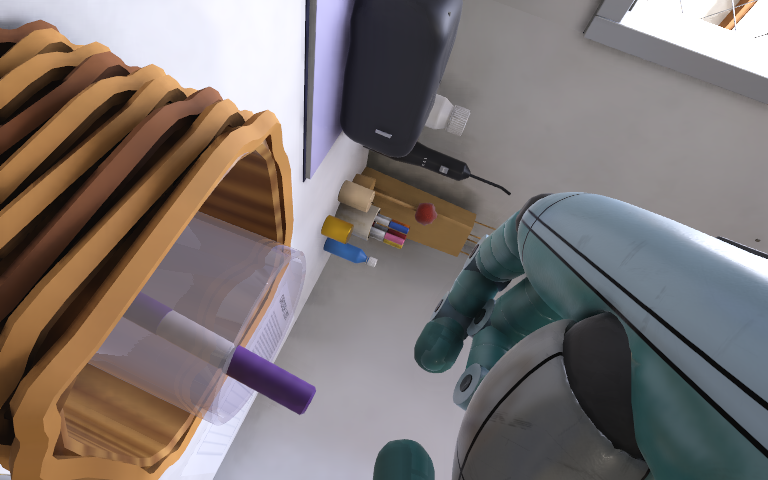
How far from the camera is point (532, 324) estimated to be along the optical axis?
16.9 cm

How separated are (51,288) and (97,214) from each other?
0.026 meters

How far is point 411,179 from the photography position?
3.385 ft

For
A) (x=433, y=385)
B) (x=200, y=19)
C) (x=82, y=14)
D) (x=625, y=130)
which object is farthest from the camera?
(x=433, y=385)

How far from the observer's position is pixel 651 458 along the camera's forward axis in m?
0.067

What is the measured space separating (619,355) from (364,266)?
3.324 feet

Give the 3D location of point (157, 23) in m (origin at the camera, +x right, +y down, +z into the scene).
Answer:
(-0.117, -0.112, 0.230)

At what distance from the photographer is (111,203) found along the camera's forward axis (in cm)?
12.9

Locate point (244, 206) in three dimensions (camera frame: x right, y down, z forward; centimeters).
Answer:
(-6.7, -1.6, 21.3)

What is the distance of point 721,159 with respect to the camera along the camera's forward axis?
0.715m

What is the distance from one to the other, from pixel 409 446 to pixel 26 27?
0.202 metres

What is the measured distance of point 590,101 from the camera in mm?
717

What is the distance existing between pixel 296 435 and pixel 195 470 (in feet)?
0.875

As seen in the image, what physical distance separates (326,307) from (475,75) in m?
0.584

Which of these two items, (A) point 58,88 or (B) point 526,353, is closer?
(B) point 526,353

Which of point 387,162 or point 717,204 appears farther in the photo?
point 387,162

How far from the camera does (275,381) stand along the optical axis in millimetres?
186

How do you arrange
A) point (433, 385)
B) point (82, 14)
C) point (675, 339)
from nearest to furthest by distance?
1. point (675, 339)
2. point (82, 14)
3. point (433, 385)

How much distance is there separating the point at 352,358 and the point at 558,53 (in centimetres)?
70.2

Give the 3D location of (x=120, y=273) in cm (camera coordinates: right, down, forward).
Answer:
(-6.7, 0.9, 11.3)

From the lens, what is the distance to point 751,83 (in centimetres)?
59.9

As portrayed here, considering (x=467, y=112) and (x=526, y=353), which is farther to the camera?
(x=467, y=112)

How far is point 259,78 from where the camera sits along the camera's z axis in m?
0.359
